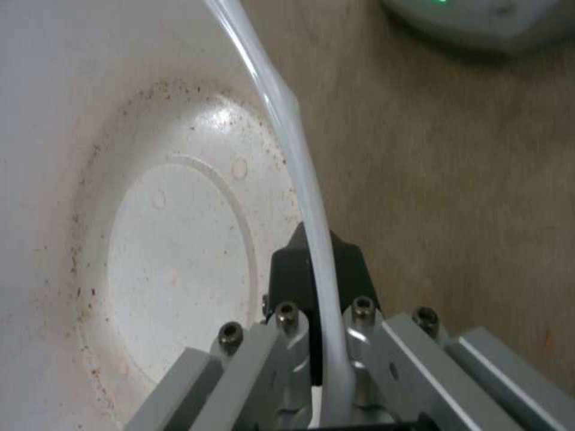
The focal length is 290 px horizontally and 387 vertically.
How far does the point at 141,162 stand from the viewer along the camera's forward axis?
0.193 metres

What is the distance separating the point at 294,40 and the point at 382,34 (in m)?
0.249

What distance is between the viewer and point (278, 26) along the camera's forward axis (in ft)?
2.806

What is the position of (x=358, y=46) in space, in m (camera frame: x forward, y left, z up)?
(0.727, -0.178, 0.320)

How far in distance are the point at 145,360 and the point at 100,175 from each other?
0.097m

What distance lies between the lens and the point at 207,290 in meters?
0.184

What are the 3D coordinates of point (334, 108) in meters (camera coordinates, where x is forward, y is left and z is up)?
(0.763, -0.123, 0.214)

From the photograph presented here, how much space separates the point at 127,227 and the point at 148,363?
69 millimetres

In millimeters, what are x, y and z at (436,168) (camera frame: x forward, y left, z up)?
(636, -325, 81)

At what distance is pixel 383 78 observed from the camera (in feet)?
2.282

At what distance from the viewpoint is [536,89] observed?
54.0cm

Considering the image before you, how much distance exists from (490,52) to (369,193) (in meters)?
0.319

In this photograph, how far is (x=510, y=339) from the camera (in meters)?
0.560

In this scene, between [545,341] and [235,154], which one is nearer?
[235,154]

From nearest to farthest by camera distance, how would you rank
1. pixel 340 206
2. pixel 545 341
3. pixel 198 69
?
pixel 198 69, pixel 545 341, pixel 340 206

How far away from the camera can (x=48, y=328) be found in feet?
0.609

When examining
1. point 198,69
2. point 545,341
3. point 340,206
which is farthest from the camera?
point 340,206

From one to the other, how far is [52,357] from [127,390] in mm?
49

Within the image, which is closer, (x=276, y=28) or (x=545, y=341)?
(x=545, y=341)

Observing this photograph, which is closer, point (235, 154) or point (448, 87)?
point (235, 154)

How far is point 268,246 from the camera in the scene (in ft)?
0.573

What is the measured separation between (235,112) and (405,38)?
0.629 metres

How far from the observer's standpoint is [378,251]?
27.78 inches
